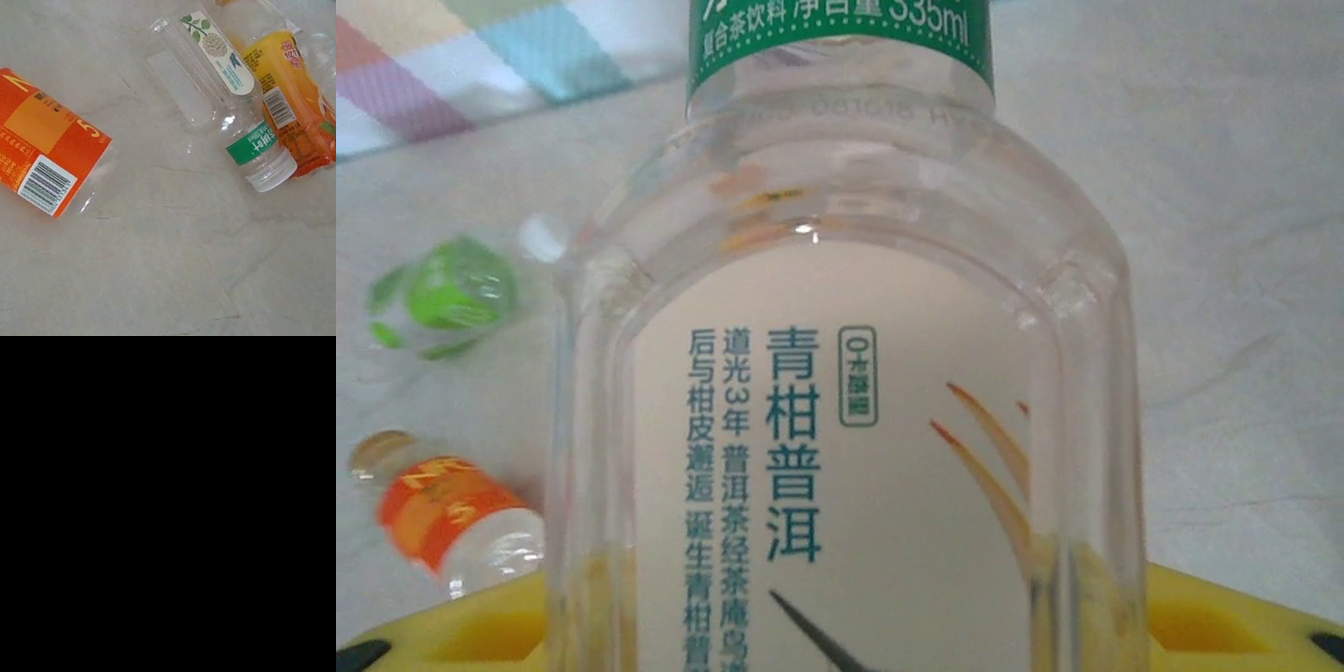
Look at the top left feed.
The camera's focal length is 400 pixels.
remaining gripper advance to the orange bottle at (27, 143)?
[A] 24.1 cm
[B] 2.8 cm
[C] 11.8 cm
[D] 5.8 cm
C
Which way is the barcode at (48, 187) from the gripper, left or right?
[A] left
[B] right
A
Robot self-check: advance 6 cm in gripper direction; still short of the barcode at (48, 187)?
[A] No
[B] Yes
B
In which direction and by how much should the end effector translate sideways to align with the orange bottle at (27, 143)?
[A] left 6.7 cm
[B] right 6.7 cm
A
